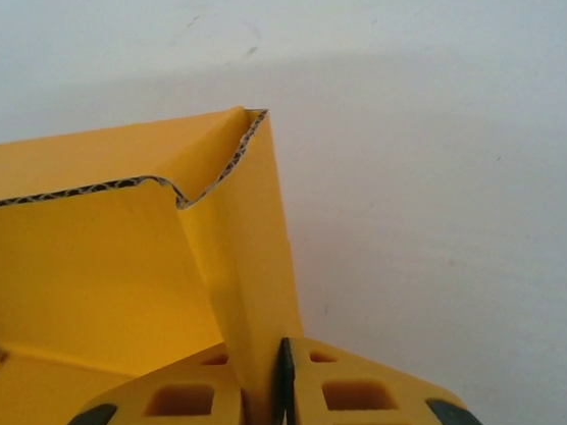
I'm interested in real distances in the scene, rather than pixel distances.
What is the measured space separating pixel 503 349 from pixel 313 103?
0.336ft

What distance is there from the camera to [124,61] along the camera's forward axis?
0.190m

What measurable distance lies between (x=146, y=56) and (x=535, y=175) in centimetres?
16.8

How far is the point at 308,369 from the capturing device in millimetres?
75

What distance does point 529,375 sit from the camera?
0.111 m

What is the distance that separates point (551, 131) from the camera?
123 millimetres

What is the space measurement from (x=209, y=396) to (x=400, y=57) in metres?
0.128

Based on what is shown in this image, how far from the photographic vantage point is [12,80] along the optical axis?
8.52 inches

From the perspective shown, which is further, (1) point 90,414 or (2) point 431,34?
(2) point 431,34

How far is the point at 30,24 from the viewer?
8.76 inches

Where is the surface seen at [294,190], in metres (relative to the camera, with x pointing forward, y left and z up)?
(0.146, -0.004, 0.008)

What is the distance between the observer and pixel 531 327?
113 mm

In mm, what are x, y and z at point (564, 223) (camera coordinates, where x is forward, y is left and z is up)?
(116, -81, -3)

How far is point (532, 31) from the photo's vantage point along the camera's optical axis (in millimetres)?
131

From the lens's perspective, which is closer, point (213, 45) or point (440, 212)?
point (440, 212)

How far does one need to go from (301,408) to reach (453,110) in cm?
11.1

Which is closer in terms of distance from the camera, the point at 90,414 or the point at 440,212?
the point at 90,414

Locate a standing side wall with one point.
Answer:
(251, 271)
